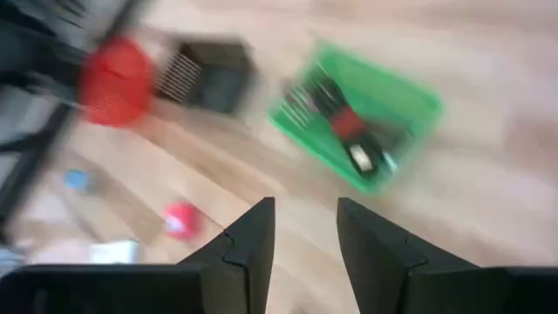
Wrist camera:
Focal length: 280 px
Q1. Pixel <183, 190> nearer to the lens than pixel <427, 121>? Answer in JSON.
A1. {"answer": false}

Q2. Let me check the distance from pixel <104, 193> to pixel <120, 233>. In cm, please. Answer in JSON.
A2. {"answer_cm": 9.6}

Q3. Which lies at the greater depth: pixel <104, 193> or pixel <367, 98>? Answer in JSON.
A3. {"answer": "pixel <104, 193>"}

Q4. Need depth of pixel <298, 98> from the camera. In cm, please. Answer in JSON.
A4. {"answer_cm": 32.7}

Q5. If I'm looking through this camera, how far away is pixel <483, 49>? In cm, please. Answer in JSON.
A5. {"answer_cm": 30.6}

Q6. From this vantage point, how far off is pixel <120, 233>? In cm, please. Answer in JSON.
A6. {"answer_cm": 45.8}

